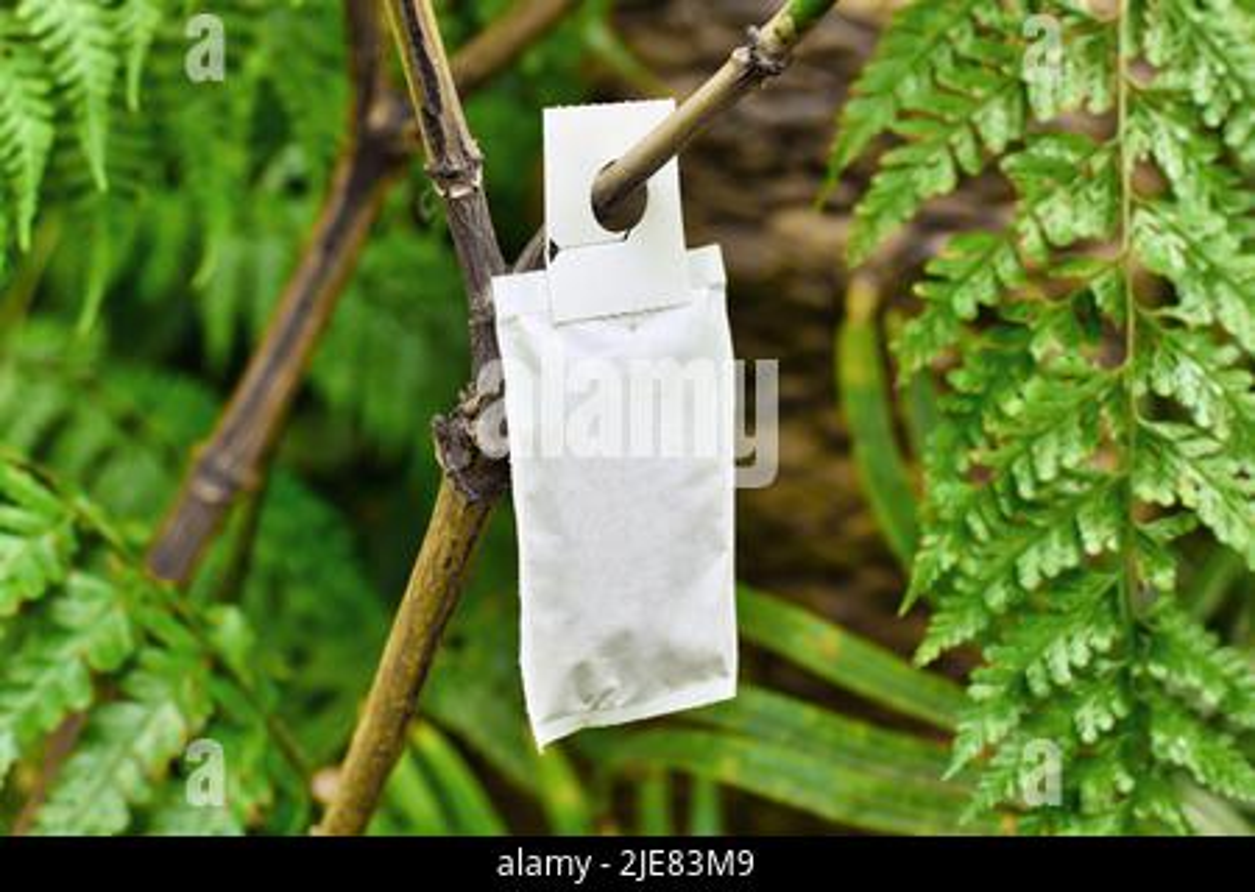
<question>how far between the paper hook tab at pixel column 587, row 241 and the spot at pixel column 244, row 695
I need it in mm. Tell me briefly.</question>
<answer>Roughly 167 millimetres in a straight line.</answer>
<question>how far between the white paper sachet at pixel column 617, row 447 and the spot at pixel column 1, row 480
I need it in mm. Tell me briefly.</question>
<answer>Roughly 150 millimetres in a straight line.</answer>
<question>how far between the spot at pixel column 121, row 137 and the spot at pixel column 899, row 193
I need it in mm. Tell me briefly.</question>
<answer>Roughly 193 millimetres in a straight line.</answer>
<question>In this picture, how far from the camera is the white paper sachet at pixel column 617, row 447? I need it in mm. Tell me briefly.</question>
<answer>That's 355 millimetres.</answer>
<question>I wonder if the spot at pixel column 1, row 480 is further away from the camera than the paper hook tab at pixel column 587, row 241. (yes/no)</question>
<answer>yes</answer>
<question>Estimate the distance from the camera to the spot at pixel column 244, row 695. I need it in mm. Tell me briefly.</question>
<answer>About 475 millimetres from the camera.</answer>
